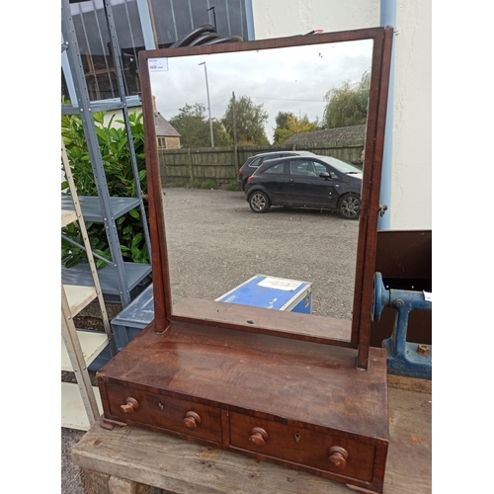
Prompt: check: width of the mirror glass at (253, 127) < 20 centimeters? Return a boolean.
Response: False

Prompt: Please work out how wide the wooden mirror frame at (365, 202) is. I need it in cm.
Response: The width across the wooden mirror frame at (365, 202) works out to 46.4 centimeters.

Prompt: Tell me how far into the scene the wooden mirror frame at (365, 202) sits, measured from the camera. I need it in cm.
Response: In camera coordinates, the wooden mirror frame at (365, 202) has a depth of 99.6 centimeters.

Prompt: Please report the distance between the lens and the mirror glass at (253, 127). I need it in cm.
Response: From the lens, the mirror glass at (253, 127) is about 106.1 centimeters away.

